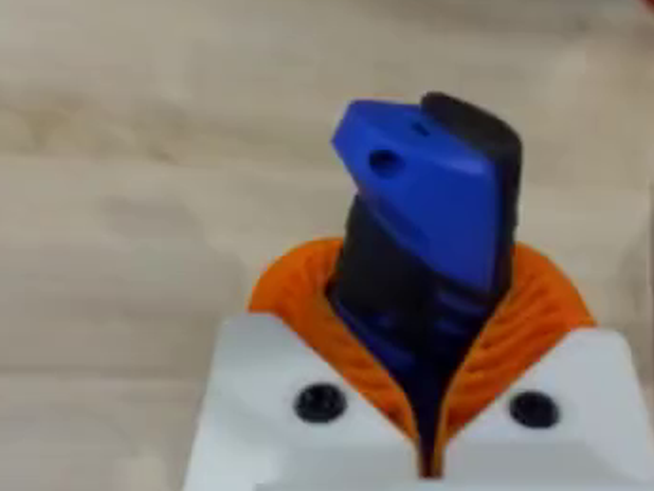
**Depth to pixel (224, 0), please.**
19.8in

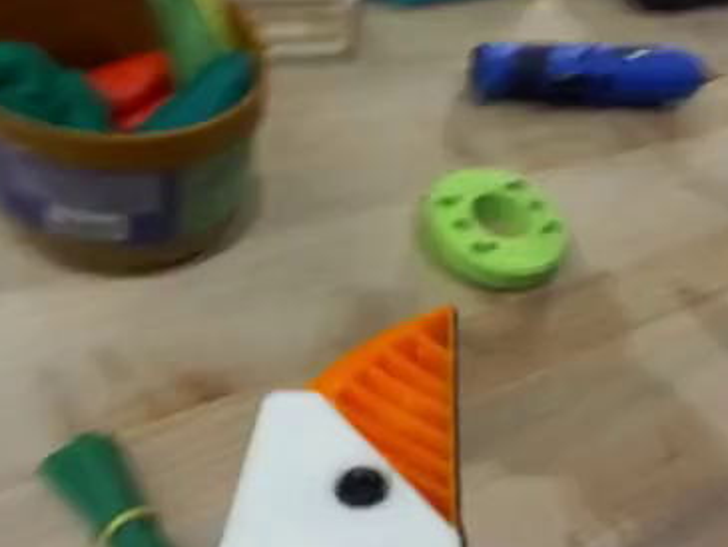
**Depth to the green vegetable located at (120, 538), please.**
11.2in

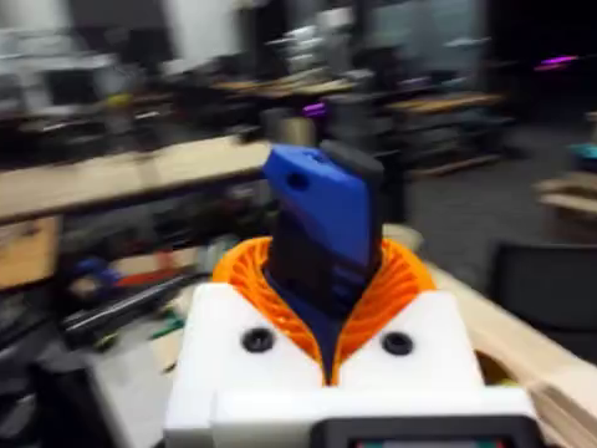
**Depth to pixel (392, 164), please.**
81.0in

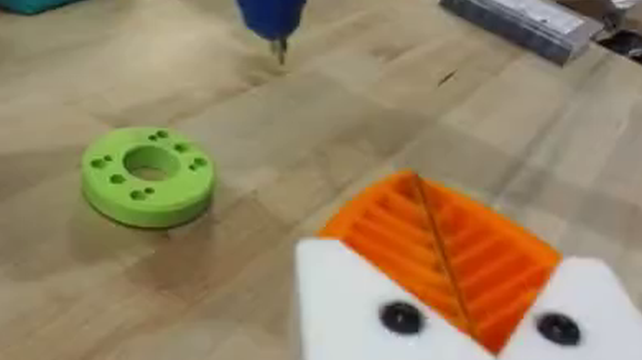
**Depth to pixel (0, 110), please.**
16.7in

